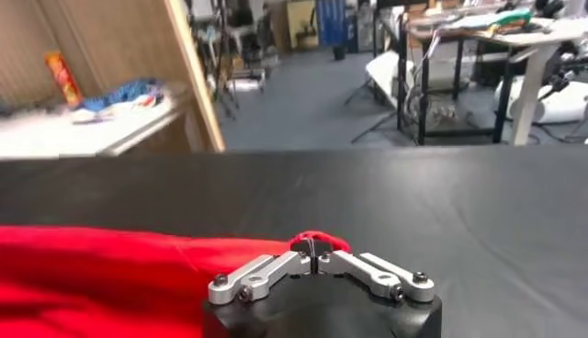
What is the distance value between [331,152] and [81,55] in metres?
1.46

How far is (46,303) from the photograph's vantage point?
0.953ft

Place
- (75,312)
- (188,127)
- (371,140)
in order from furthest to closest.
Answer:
(371,140), (188,127), (75,312)

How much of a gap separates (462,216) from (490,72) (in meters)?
3.64

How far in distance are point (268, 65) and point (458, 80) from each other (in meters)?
3.55

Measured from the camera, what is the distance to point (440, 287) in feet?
0.89

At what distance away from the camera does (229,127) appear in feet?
10.64

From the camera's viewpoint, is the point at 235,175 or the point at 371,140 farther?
the point at 371,140

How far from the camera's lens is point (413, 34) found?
6.298ft

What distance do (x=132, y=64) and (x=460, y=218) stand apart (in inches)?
60.87

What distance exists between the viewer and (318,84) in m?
4.23

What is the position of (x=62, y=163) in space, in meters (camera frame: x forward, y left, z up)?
(0.683, 0.533, 0.026)

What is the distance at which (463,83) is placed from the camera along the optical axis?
10.472 feet

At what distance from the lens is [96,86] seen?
1465 millimetres

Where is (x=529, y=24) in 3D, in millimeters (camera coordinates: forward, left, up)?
(1264, -986, 632)

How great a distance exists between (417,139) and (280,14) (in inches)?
208.74

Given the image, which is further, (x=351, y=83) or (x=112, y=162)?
(x=351, y=83)

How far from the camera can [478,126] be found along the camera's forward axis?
7.722 feet

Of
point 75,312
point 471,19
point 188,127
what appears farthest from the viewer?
point 471,19

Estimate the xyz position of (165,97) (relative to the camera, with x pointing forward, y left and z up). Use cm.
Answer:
(109.5, 47.2, 27.8)

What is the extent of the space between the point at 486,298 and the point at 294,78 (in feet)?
15.51

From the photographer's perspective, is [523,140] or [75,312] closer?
[75,312]

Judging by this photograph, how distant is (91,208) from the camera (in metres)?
0.49
